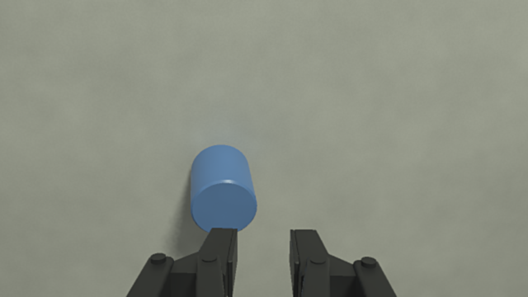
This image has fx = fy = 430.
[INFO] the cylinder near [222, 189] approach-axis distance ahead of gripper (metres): 0.041
